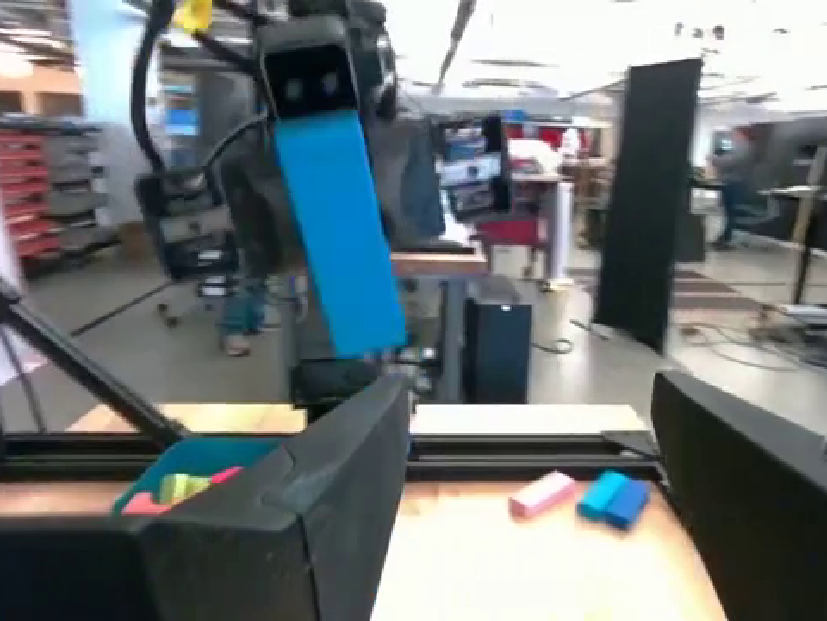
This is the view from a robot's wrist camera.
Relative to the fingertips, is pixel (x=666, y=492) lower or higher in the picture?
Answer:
Lower.
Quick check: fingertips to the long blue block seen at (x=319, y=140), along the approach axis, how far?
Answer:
11.5cm.
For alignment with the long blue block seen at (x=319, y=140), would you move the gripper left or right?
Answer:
Left.
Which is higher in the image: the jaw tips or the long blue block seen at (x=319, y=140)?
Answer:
The long blue block seen at (x=319, y=140).
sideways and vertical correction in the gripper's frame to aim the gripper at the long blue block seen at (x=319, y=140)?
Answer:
6.6cm left and 4.1cm up.
